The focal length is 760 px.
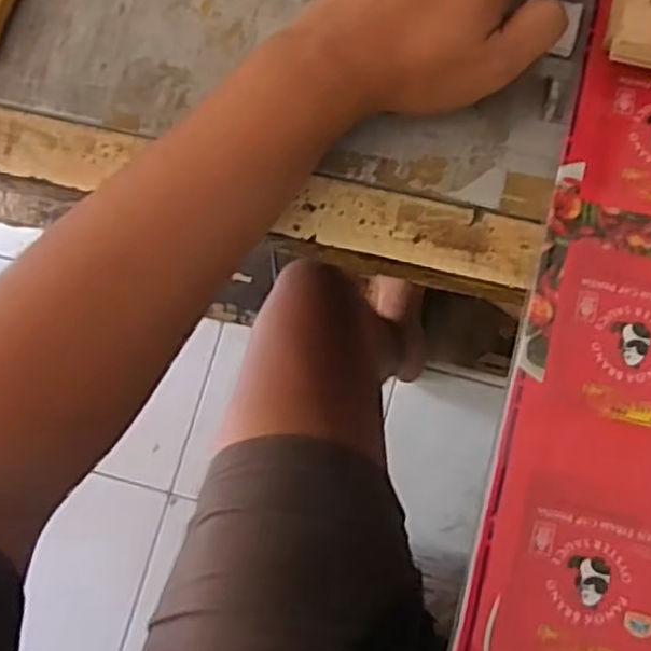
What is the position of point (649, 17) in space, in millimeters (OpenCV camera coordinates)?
(151, -144, 344)

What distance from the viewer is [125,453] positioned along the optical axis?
1232mm

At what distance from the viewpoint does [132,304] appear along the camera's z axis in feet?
1.12

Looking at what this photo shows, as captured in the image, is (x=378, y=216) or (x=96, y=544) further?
(x=96, y=544)

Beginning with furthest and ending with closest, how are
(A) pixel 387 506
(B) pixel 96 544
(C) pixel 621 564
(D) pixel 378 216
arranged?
(B) pixel 96 544, (A) pixel 387 506, (D) pixel 378 216, (C) pixel 621 564

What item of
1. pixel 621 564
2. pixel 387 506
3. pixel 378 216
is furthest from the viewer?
pixel 387 506

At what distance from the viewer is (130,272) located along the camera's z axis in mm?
338

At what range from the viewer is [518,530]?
0.34 m

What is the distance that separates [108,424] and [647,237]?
0.27 meters

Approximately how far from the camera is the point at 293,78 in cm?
33.6

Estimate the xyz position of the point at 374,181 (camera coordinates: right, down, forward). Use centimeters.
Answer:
(2.5, -7.2, 37.7)

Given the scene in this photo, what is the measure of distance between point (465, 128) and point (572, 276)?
3.66 inches

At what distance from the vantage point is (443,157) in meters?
0.38

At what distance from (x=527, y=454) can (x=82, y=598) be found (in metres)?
1.07

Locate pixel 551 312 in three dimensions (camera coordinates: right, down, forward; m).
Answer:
(0.107, -0.006, 0.352)

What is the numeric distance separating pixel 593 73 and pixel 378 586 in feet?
1.35

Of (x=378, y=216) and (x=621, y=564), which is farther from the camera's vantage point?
(x=378, y=216)

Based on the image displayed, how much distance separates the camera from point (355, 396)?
695 millimetres

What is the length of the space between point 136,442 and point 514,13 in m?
1.04

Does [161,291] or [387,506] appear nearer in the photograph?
[161,291]

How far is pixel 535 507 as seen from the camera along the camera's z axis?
0.34 metres

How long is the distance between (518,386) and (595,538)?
0.07 metres

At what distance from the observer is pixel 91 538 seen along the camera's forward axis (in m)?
1.25
